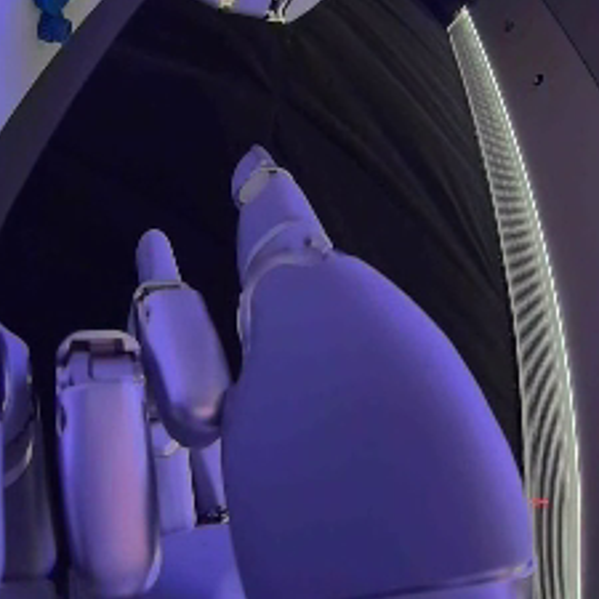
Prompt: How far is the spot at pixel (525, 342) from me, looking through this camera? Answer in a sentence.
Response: The z-distance from the camera to the spot at pixel (525, 342) is 164.2 centimeters.

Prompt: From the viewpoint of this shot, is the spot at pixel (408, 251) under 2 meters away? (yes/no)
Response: yes

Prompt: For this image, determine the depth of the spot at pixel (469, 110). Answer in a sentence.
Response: From the lens, the spot at pixel (469, 110) is about 234.4 centimeters away.

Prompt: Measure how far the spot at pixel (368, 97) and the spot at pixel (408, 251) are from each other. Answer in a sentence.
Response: In the real scene, the spot at pixel (368, 97) and the spot at pixel (408, 251) are separated by 52.1 centimeters, point to point.

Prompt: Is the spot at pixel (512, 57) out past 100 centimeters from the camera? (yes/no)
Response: yes

